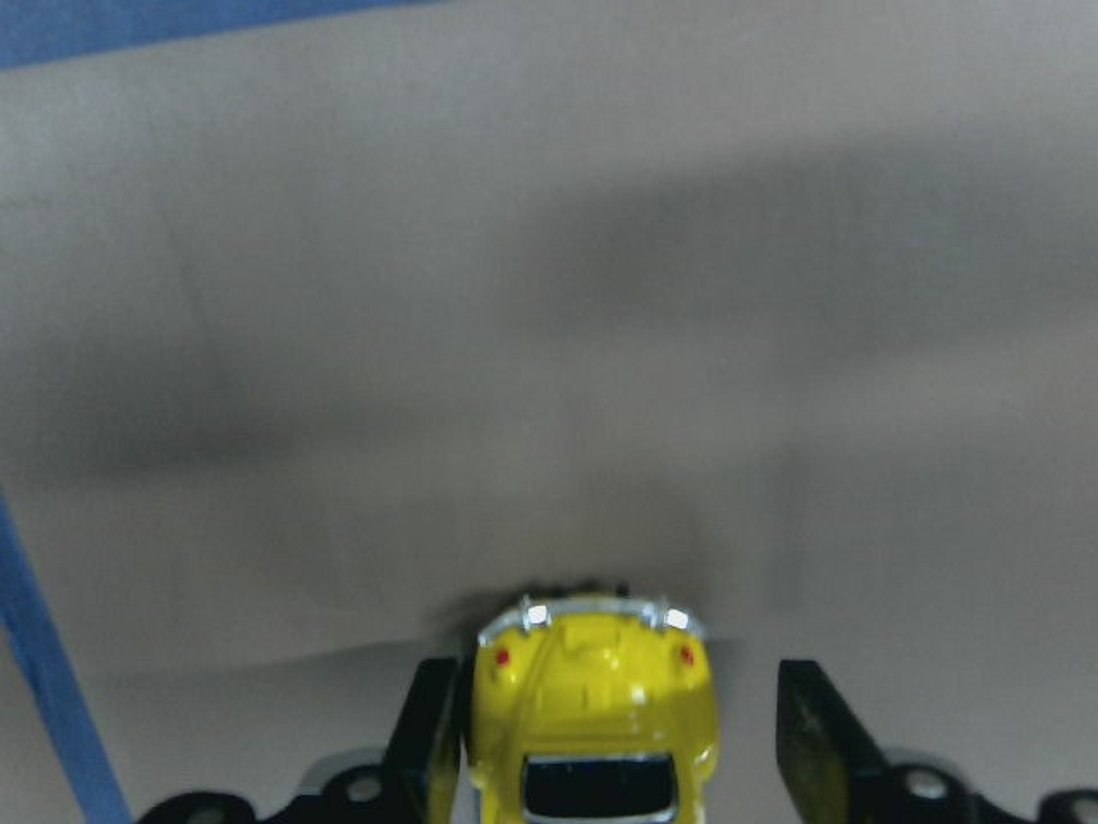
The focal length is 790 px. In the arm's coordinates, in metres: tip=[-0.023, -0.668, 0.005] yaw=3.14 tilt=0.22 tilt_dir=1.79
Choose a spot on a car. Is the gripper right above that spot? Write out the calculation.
Car: at (592, 708)
Where the gripper would land: (615, 699)
Offset right in the image ≈ -0.006 m
Offset up in the image ≈ 0.009 m
Image right, in the arm's axes = (cos(yaw), sin(yaw)) = (cos(3.14), sin(3.14)) = (-1.000, 0.002)
Image up, in the arm's axes = (-sin(yaw), cos(yaw)) = (-0.002, -1.000)
Move = offset right × image right + offset up × image up = -0.006 × (-1.000, 0.002) + 0.009 × (-0.002, -1.000) = (0.006, -0.009) m
Target = tip + move = (-0.023, -0.668) + (0.006, -0.009) = (-0.017, -0.677) m
Length of the move = √(0.006² + (-0.009)²) = 0.011 m
Lined up (within 0.02 m)? 0.011 < 0.02, so yes
